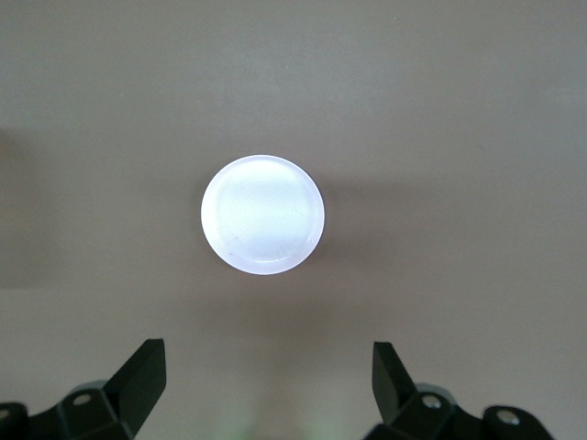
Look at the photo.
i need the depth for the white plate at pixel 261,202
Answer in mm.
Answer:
540 millimeters
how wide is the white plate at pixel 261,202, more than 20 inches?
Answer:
no
